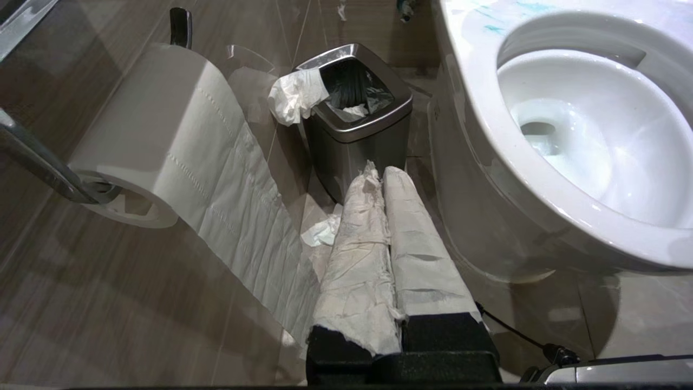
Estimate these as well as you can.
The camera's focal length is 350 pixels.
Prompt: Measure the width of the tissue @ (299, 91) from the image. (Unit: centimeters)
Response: 10.8

